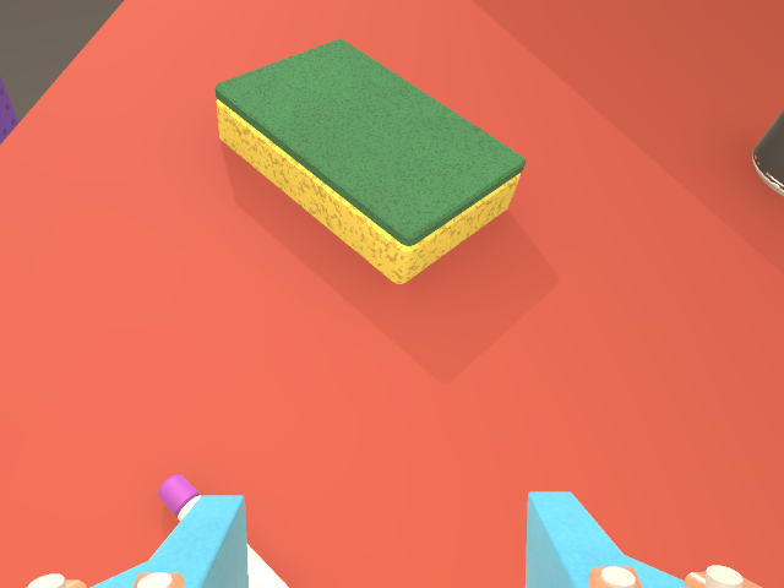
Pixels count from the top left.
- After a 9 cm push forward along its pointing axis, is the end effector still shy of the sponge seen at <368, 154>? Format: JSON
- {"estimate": true}
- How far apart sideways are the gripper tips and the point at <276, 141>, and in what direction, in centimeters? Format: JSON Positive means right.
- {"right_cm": -4.3}
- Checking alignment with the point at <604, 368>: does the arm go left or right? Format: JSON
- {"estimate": "right"}
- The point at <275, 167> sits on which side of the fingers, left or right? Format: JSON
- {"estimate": "left"}
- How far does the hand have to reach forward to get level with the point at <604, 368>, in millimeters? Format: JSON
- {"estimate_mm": 106}
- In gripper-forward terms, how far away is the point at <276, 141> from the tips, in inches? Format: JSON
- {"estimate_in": 5.4}
